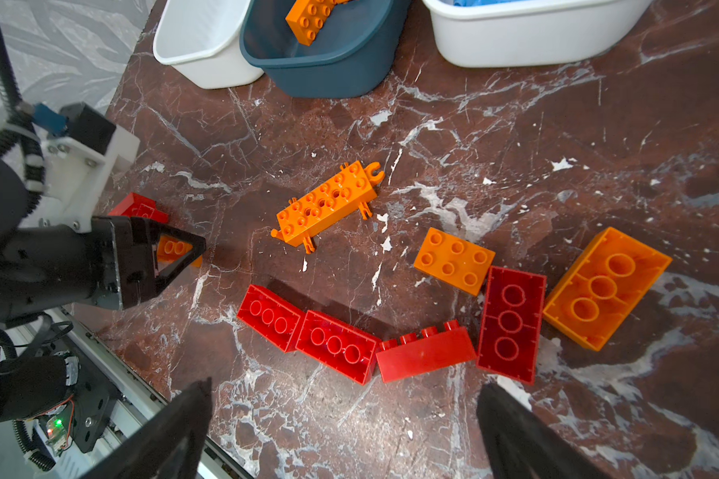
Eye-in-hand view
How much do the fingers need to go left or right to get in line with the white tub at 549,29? 148 millimetres right
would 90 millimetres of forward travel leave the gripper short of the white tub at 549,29 yep
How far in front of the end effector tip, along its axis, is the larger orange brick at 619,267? 77 millimetres
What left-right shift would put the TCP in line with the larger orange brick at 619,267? 171 millimetres right
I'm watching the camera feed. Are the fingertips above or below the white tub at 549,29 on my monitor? below
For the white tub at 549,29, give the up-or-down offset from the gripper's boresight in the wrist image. 124 millimetres up
